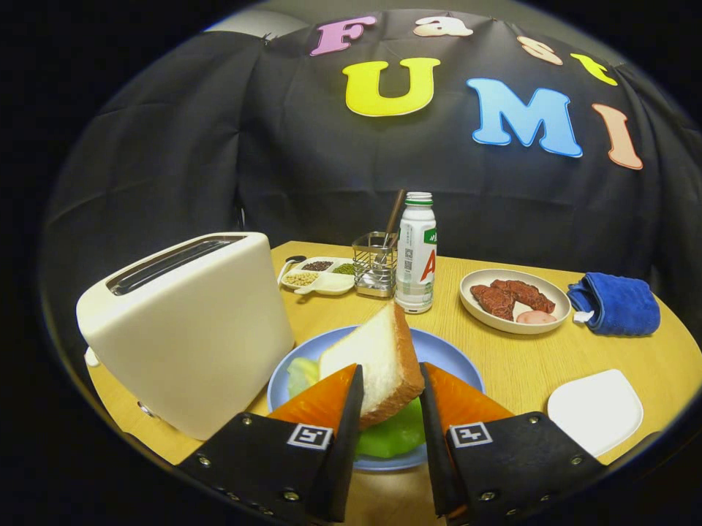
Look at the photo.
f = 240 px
What distance separates the point at (319, 145) from the camera? Roughly is fine.
65 centimetres, roughly.
By what amount is the point at (351, 153) deeper than the point at (529, 329)? Roughly is fine.
38 centimetres farther.
please estimate depth for the point at (540, 126)
Roughly is fine.
It's roughly 38 centimetres from the lens.
is the point at (377, 199) behind the point at (506, 378) depth-wise
Yes
What depth would a depth sensor at the camera report for the point at (345, 140)? Roughly is fine.
Looks like 61 centimetres.
